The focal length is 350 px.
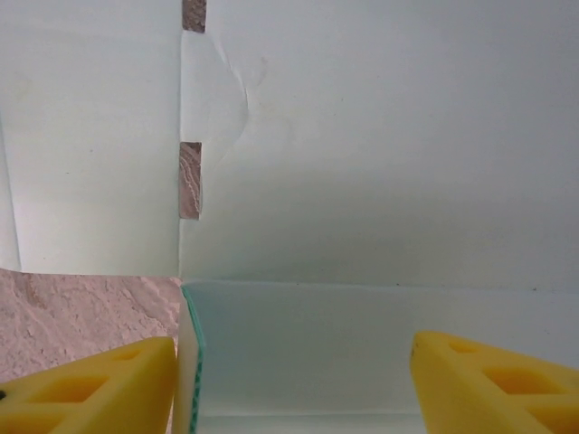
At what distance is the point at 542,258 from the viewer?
123 millimetres

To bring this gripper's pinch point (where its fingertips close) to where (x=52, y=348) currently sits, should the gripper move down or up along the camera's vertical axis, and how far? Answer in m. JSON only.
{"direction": "down", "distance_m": 0.030}

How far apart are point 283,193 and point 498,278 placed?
81 mm

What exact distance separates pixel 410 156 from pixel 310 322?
0.215 feet

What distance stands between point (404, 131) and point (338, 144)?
24 millimetres

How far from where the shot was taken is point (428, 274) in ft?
0.400

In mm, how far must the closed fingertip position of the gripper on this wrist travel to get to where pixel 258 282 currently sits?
33

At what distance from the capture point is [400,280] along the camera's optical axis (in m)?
0.121

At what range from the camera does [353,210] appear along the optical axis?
0.393 feet

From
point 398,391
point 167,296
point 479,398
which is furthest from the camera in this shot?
point 167,296

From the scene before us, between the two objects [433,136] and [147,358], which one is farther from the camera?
[433,136]

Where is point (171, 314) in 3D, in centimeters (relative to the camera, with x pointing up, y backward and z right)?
(-4.4, -16.1, -5.5)

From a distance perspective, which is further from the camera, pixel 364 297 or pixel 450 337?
pixel 364 297

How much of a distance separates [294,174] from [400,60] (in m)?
0.052

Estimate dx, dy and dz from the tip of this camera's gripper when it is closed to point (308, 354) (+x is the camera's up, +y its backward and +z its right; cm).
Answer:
(-1.0, -2.2, 0.5)

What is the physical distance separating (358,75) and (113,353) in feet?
0.351

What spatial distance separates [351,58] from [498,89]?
0.050m

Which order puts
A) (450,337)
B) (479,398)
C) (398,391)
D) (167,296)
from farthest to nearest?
(167,296) > (398,391) > (450,337) > (479,398)

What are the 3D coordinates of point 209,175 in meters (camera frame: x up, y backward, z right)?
(0.014, -0.118, -0.027)

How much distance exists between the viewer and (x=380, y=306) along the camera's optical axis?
0.391 feet

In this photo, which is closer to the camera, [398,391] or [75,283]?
[398,391]

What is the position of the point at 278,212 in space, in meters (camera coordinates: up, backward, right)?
(0.001, -0.118, -0.004)

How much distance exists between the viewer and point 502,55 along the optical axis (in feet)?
0.381

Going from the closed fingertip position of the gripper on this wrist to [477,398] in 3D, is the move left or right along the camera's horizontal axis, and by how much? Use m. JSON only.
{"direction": "right", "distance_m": 0.032}

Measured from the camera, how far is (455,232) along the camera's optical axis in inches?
4.82

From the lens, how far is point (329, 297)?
0.392ft

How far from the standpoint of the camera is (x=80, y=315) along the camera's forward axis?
172mm
